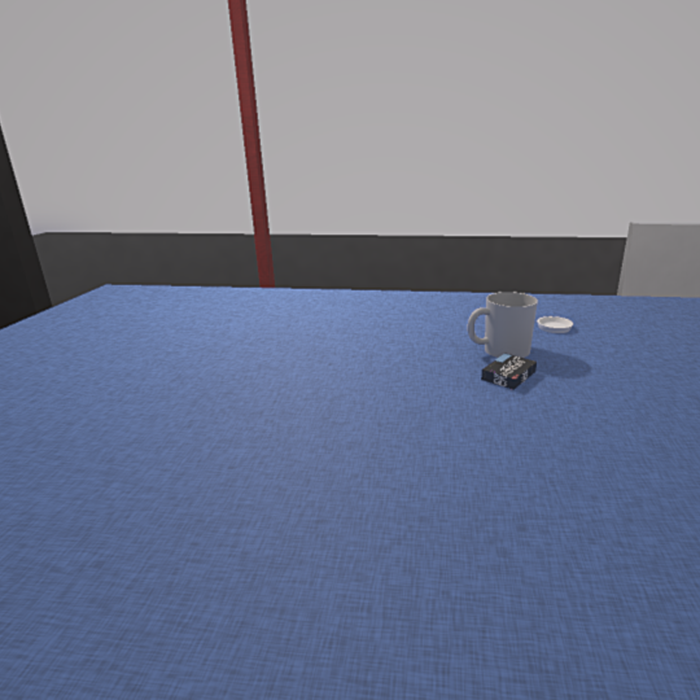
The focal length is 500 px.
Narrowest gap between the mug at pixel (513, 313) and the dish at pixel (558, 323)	7cm
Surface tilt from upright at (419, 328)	90°
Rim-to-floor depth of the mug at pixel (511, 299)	7cm
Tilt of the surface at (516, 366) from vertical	89°
